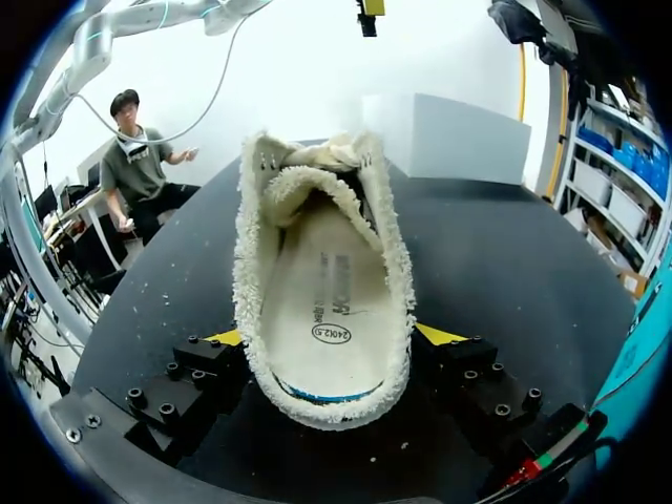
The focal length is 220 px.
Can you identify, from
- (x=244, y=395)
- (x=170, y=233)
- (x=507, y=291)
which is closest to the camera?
(x=244, y=395)

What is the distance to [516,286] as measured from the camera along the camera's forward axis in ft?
0.466

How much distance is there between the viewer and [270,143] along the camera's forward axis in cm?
12.0

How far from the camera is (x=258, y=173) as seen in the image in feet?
0.356

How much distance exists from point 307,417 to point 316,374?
2.0 cm

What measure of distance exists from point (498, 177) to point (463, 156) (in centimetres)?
10.7

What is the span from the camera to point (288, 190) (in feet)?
0.380

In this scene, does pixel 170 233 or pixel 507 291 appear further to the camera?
pixel 170 233

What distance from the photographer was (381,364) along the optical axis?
0.261 feet

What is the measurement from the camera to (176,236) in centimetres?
22.1

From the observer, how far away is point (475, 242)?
194 mm

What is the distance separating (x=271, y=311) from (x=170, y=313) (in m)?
0.105

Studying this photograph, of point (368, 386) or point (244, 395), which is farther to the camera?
point (244, 395)

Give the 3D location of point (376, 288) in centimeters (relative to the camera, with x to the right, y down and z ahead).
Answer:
(2.2, 2.2, 12.0)

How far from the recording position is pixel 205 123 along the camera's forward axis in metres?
1.227

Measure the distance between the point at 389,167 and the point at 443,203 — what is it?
156 mm

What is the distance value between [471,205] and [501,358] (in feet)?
0.728

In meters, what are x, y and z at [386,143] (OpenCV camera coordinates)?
(0.105, -0.219, 0.416)

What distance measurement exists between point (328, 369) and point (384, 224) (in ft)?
0.217

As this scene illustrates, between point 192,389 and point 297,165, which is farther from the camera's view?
point 297,165

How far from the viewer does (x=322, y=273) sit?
130 millimetres

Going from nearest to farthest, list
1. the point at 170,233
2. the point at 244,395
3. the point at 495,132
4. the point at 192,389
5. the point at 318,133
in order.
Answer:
1. the point at 192,389
2. the point at 244,395
3. the point at 170,233
4. the point at 495,132
5. the point at 318,133

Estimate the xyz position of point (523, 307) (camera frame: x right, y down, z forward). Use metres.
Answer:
(0.148, 0.046, 0.124)
